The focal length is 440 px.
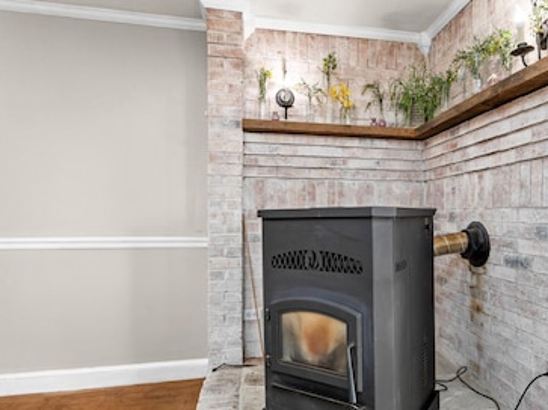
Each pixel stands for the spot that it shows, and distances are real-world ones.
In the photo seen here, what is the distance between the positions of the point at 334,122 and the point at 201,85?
37.8 inches

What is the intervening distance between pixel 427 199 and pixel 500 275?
1025mm

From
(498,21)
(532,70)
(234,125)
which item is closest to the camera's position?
(532,70)

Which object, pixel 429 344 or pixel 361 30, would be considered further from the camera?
pixel 361 30

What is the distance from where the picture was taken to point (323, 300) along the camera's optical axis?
1632mm

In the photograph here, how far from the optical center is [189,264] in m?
3.19

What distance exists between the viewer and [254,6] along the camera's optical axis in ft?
9.90

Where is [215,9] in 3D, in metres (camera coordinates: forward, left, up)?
(2.98, 0.35, 1.24)

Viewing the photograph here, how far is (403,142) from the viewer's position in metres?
3.06

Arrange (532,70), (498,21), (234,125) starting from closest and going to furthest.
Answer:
1. (532,70)
2. (498,21)
3. (234,125)

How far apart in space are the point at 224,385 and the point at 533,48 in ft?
7.55

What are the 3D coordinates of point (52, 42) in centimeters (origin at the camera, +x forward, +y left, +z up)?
(320, 140, 105)

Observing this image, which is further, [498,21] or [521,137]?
[498,21]

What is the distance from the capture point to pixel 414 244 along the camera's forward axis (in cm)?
171

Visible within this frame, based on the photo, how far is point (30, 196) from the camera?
315cm

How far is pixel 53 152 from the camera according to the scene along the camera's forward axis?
317 centimetres

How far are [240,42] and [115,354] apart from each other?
222 cm

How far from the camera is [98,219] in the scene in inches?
125

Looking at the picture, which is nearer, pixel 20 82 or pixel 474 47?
pixel 474 47

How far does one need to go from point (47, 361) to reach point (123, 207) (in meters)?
1.10

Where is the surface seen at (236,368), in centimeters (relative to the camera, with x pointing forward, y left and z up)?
(274, 21, -100)

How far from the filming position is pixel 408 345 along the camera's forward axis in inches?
63.7

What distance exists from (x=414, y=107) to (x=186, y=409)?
96.9 inches
